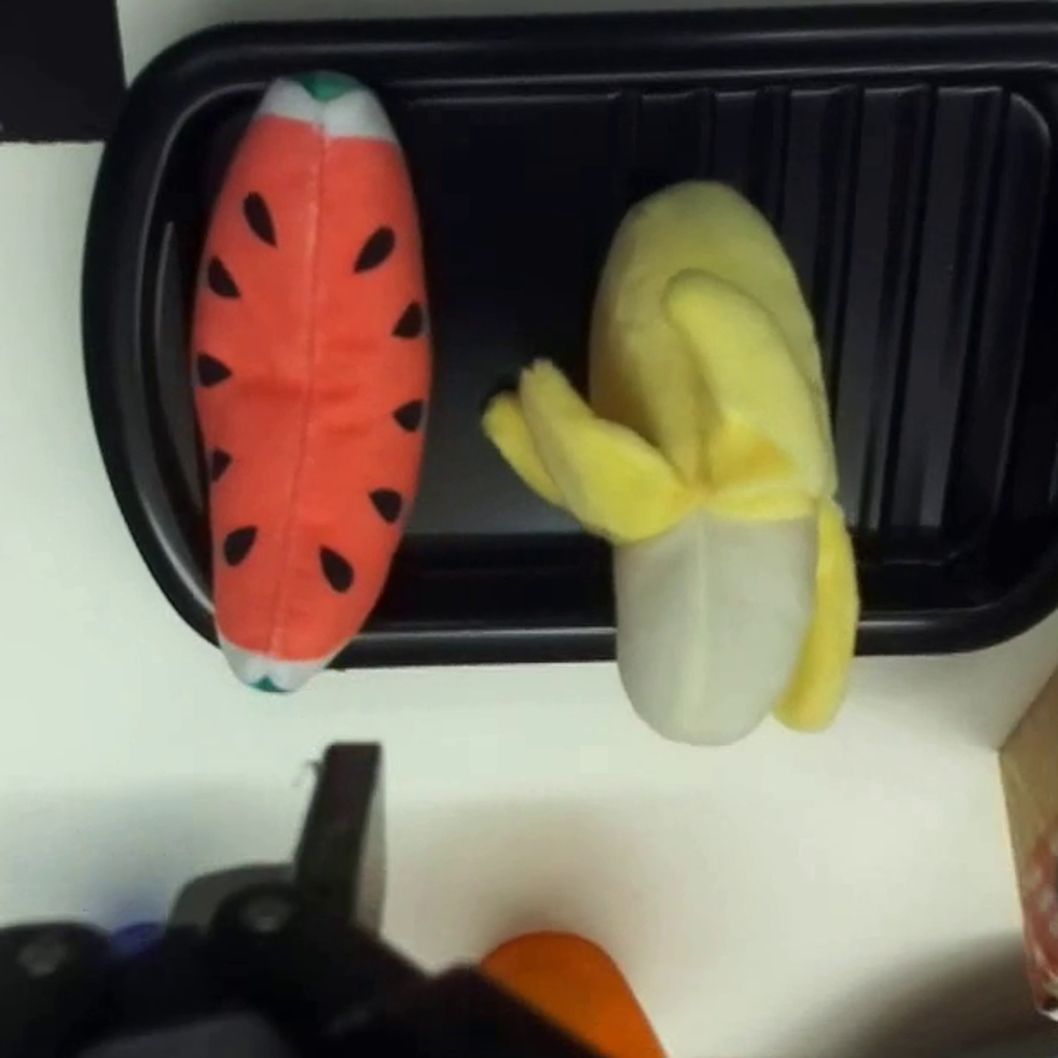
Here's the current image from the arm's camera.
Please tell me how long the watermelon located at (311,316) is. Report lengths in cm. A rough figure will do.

13 centimetres.

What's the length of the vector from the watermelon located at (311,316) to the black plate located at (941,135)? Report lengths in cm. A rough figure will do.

16 centimetres.

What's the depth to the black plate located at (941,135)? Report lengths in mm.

303 millimetres.

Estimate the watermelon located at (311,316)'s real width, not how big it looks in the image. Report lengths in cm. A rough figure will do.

5 centimetres.

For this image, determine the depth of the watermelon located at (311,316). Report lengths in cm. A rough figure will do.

27 centimetres.

